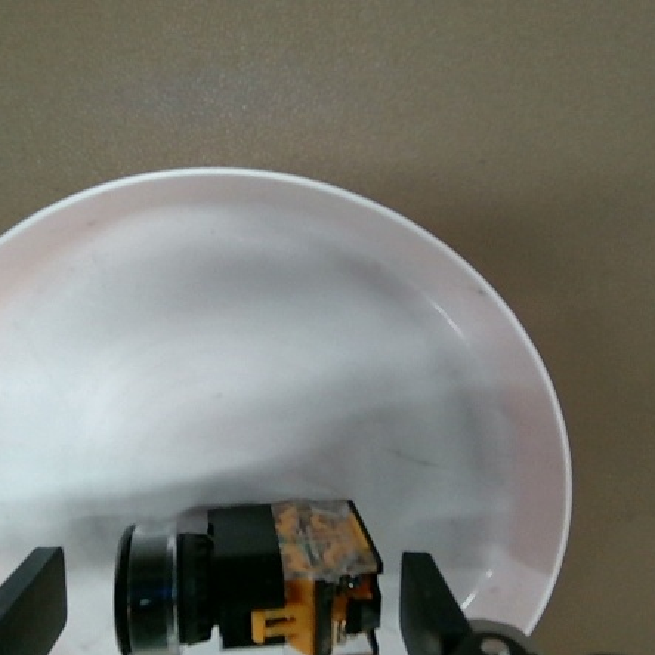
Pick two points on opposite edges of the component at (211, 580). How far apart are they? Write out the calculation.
Real size ≈ 6.6 cm
Edges: (116, 578), (378, 584)
Size in the image = √((378 − 116)² + (584 − 578)²) = 262 px
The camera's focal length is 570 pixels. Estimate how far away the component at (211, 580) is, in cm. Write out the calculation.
Distance = focal length × real size / size in the image = 570 × 6.6 / 262 = 14.4 cm
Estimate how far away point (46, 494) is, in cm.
17.4
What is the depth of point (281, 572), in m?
0.142
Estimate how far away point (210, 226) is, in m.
0.147
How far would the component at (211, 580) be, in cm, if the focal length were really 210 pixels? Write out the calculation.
Distance = focal length × real size / size in the image = 210 × 6.6 / 262 = 5.3 cm
